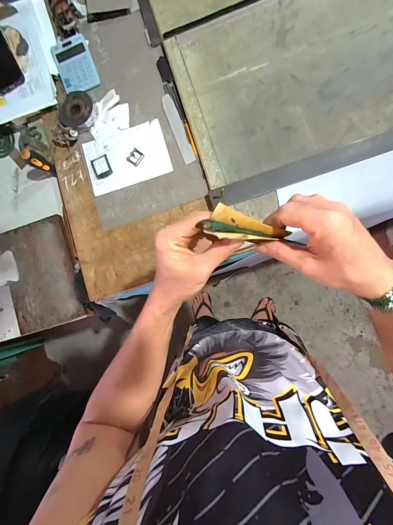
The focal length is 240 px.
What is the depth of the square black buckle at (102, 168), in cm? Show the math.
Opposite edges: (97, 157), (105, 178)
Real size ~ 5.8 cm
Size in the image = sqrt((105 - 97)**2 + (178 - 157)**2) = 22 px
Distance = focal length * real size / size in the image = 240 * 5.8 / 22 = 63.3 cm
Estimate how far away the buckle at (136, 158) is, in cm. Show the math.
Opposite edges: (139, 151), (130, 163)
Real size ~ 4.0 cm
Size in the image = sqrt((139 - 130)**2 + (163 - 151)**2) = 15 px
Distance = focal length * real size / size in the image = 240 * 4.0 / 15 = 64.0 cm
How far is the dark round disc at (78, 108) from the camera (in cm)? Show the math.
Opposite edges: (75, 91), (75, 129)
Real size ~ 9.9 cm
Size in the image = 129 - 91 = 38 px
Distance = focal length * real size / size in the image = 240 * 9.9 / 38 = 62.5 cm
